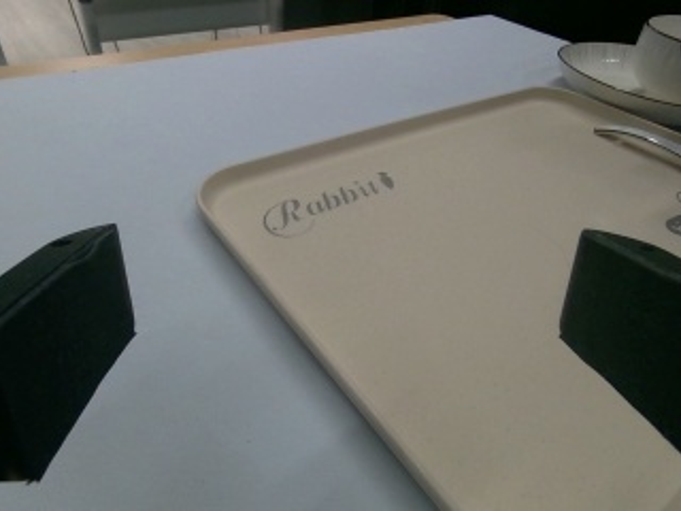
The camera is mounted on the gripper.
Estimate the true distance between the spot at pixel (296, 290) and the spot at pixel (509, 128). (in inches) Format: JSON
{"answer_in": 10.3}
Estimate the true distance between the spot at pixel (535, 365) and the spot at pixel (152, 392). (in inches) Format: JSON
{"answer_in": 6.3}
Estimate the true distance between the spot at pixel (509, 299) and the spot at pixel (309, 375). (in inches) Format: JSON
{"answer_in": 4.4}
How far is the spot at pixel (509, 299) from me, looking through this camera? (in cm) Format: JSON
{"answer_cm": 23.5}
